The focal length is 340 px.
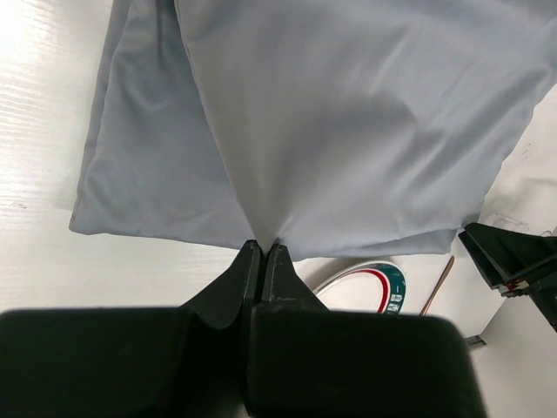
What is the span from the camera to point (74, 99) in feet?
0.655

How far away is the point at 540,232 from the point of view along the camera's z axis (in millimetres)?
655

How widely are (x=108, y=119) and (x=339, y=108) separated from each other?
0.596 feet

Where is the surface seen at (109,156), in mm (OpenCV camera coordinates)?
(-111, -37, 223)

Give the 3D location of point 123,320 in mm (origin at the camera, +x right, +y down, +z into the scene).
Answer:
(-15, 11, 34)

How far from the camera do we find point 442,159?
384 mm

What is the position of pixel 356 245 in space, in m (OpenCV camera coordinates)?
(0.085, 0.036, 0.373)

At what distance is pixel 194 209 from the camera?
267 millimetres

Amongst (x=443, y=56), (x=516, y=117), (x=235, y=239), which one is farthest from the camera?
(x=516, y=117)

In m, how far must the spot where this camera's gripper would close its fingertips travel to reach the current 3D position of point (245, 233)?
0.156

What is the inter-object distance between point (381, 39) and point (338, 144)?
92 mm

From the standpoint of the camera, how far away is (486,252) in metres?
0.409

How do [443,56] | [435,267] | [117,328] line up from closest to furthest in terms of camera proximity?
[117,328]
[443,56]
[435,267]

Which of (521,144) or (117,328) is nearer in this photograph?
(117,328)

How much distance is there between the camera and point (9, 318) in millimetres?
34

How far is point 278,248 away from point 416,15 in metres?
0.260

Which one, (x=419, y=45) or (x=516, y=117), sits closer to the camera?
(x=419, y=45)

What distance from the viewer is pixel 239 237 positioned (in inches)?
11.88

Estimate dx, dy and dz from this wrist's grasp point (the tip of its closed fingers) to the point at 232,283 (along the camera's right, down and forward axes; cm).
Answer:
(-0.7, 0.4, -5.3)

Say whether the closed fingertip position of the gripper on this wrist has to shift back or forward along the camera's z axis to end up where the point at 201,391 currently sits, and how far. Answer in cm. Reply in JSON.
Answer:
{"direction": "back", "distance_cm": 9.9}

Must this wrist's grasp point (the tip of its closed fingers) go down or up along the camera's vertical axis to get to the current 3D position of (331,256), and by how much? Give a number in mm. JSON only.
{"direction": "down", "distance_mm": 31}

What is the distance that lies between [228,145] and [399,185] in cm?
20.0

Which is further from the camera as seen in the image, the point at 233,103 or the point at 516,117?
the point at 516,117

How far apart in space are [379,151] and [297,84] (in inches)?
4.44

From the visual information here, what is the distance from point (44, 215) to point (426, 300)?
0.538 metres

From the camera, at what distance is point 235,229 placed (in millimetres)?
296

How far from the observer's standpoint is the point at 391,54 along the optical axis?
0.291 meters
